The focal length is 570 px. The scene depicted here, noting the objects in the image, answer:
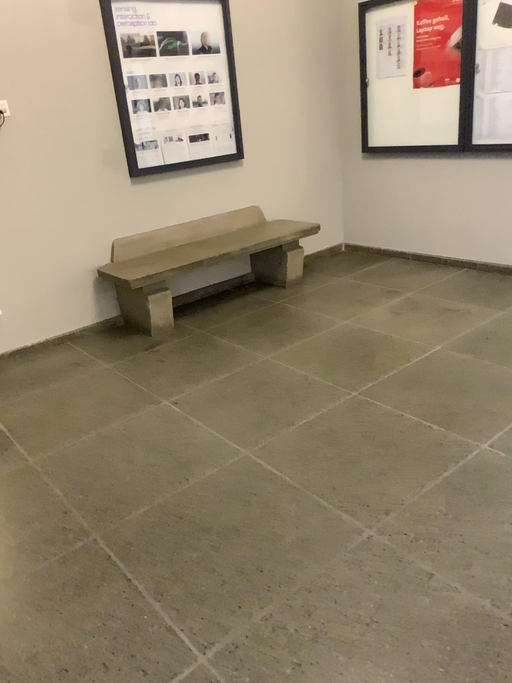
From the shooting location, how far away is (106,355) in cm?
356

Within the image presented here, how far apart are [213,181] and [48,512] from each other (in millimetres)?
2913

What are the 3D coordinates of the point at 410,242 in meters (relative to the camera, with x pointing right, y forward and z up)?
(1.32, 4.79, 0.77)

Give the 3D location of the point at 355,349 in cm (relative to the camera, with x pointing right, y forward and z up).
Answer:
(57, 324, -9)

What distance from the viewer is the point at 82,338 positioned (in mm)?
3846

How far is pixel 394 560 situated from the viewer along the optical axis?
1762mm

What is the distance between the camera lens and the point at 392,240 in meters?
4.95

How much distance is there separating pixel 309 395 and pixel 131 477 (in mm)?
968

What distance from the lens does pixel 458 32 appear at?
12.9 ft

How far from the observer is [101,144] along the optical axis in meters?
3.72

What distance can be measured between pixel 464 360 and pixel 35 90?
2.91 meters

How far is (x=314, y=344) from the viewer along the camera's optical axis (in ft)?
11.1

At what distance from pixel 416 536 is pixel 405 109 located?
360cm

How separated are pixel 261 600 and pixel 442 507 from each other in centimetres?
72

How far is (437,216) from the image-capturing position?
14.8 feet

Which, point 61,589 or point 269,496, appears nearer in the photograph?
point 61,589

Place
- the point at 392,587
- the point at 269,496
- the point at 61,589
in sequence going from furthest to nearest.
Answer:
the point at 269,496
the point at 61,589
the point at 392,587

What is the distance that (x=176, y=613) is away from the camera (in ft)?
5.42

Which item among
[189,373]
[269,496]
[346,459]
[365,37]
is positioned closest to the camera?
[269,496]

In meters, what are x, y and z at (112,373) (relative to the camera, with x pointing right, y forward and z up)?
(-0.83, 3.29, -0.23)

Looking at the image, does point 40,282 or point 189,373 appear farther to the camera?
point 40,282

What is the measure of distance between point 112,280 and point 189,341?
2.35 feet

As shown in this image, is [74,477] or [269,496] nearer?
[269,496]
